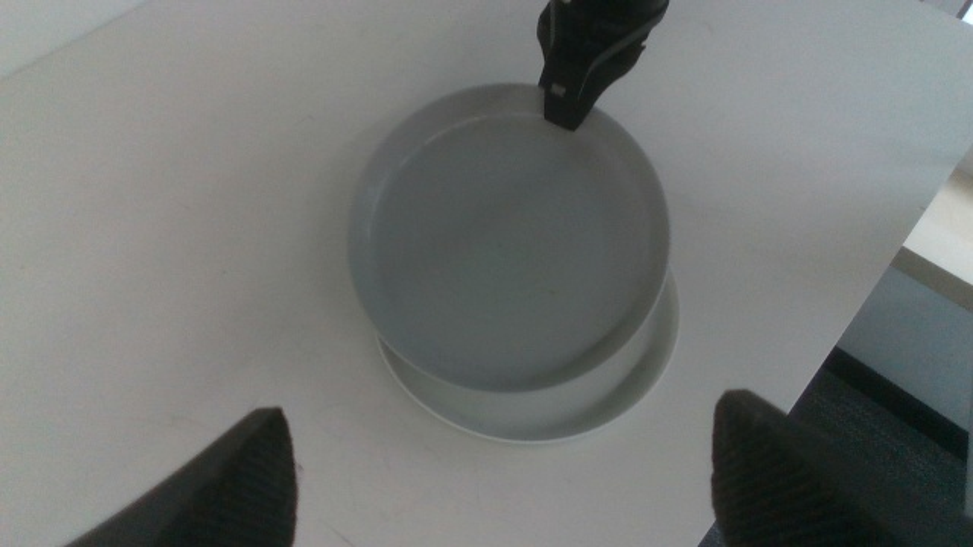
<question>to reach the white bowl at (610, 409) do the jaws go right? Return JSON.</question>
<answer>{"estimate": true}</answer>
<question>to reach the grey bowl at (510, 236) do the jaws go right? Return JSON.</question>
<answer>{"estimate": true}</answer>
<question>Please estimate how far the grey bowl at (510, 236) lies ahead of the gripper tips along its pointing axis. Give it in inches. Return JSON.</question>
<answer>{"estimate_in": 11.8}</answer>
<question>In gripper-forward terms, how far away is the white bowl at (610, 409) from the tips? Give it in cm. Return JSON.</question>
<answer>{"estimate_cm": 23.2}</answer>
